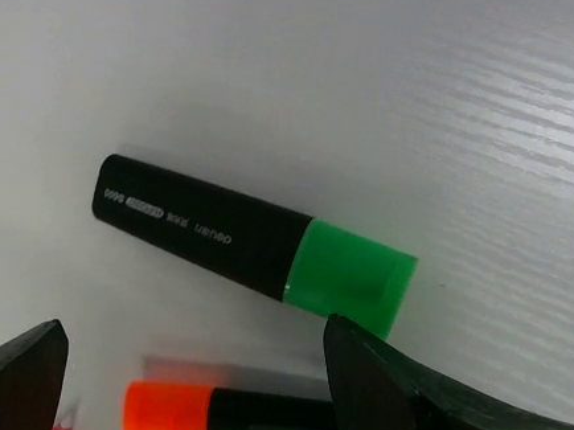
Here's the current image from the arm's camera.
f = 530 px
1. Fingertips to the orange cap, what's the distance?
I estimate 42 millimeters.
